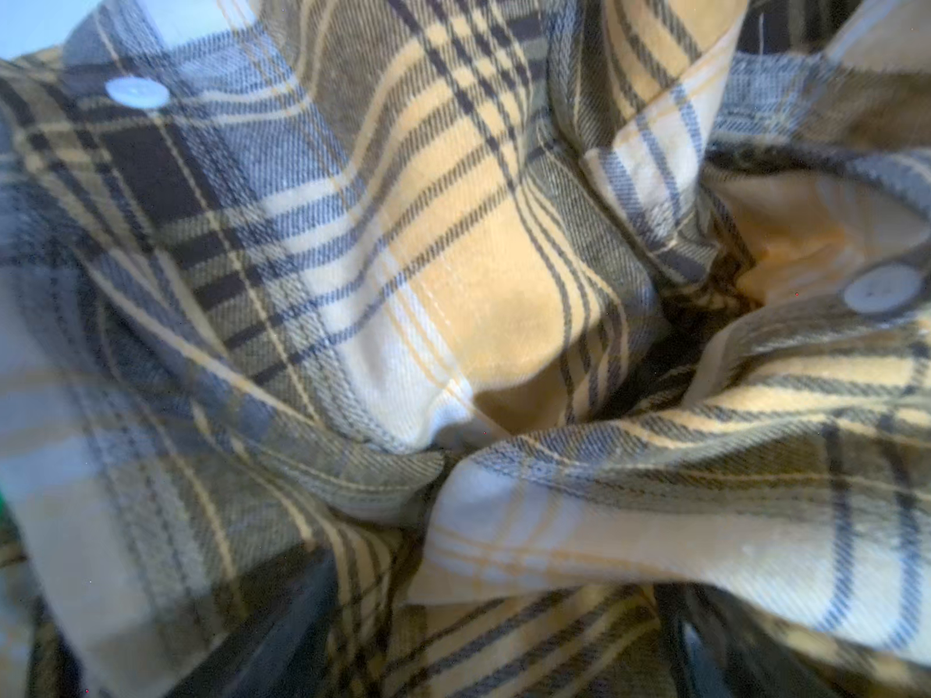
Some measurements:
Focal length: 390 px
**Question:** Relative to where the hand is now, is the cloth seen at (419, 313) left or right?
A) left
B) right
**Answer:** A

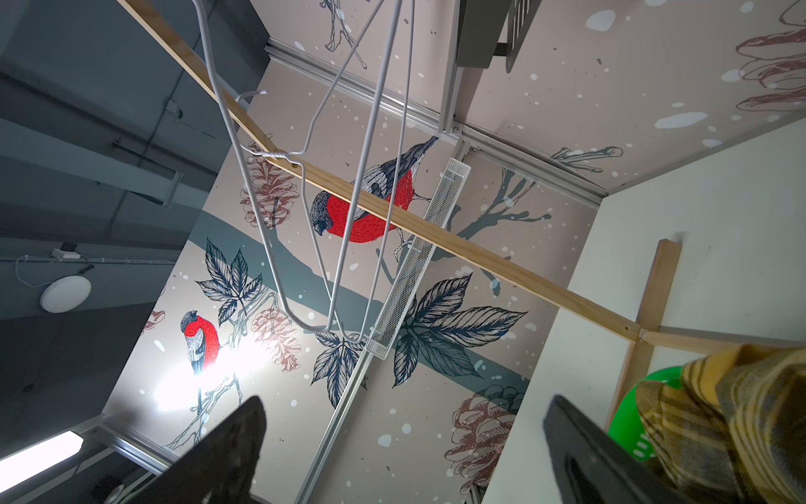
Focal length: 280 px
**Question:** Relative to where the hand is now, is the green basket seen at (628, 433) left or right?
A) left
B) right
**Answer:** B

